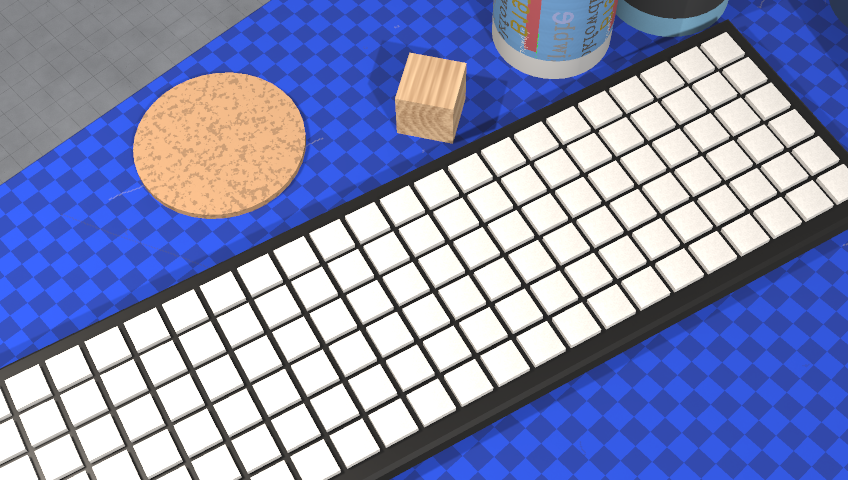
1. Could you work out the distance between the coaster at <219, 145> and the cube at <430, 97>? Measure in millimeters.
111 mm
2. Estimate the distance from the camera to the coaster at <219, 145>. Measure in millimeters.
611 mm
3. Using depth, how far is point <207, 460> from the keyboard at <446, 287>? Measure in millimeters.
132 mm
